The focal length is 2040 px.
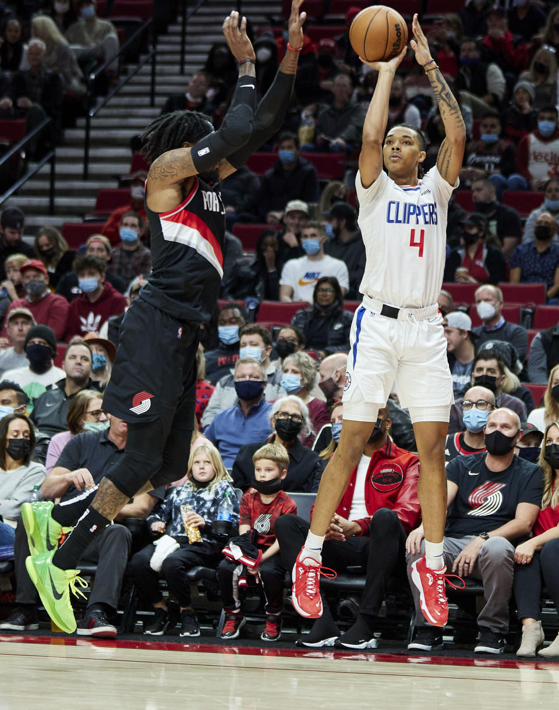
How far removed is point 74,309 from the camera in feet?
65.4

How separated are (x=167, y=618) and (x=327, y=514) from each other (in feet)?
12.6

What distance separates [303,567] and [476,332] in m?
8.62

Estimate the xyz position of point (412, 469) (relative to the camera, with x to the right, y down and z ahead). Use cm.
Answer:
(83, 72, 1275)

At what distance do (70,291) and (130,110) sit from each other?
9.82 metres

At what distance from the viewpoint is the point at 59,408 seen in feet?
53.3

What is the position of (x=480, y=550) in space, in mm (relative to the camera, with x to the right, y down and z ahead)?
(1172, 1142, 11906)

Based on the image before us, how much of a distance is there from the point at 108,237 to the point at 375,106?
1510 centimetres

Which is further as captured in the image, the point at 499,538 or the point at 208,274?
the point at 499,538

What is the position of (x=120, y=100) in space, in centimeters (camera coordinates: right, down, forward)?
(-238, -379, 3048)

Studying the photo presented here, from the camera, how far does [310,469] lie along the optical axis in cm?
1380

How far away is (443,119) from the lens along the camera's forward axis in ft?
29.6

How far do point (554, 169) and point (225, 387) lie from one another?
8.75m

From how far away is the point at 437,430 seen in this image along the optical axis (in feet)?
29.5

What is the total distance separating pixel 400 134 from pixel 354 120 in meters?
16.4

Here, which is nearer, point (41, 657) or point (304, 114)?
point (41, 657)

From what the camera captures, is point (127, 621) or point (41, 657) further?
point (127, 621)

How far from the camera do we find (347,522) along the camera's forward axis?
12383 millimetres

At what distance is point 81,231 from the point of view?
25203 mm

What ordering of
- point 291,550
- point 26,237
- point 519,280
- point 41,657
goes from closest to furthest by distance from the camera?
point 41,657 < point 291,550 < point 519,280 < point 26,237

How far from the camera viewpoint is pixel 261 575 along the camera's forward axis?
12.3m

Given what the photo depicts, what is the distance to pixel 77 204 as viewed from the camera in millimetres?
27828

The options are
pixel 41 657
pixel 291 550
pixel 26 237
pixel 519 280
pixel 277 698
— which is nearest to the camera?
pixel 277 698
